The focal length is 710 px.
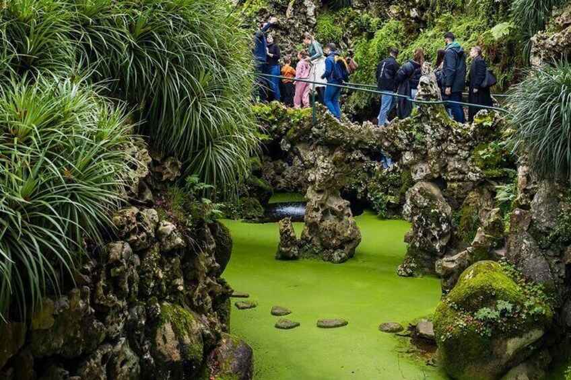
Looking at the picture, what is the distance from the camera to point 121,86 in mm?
6484

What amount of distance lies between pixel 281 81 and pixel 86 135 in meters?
9.79

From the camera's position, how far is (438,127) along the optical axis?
35.3 ft

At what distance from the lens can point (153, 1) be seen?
21.4 ft

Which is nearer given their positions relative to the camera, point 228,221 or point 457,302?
point 457,302

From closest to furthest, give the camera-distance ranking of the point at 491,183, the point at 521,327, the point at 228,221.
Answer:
1. the point at 521,327
2. the point at 491,183
3. the point at 228,221

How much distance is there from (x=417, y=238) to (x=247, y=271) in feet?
8.34

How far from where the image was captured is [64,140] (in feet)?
15.8

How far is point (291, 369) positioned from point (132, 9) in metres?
3.79

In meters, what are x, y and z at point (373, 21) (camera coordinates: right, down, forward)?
(2.20, -4.22, 17.64)

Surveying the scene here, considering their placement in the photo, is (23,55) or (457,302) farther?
(457,302)

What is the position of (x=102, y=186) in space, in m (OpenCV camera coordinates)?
(-1.28, -0.02, 4.93)

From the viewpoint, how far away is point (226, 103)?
692 cm

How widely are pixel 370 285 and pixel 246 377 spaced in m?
3.57

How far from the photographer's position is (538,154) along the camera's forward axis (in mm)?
7422

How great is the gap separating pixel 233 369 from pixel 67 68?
299 centimetres

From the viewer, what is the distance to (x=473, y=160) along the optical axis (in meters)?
10.5

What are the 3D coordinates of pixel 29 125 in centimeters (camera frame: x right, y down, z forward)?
(-168, -43, 465)

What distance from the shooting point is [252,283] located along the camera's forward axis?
9859mm

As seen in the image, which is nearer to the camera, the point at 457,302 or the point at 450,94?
the point at 457,302

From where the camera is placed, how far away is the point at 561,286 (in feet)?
23.9

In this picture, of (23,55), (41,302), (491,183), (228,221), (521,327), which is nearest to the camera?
(41,302)

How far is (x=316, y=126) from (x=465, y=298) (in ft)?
17.5
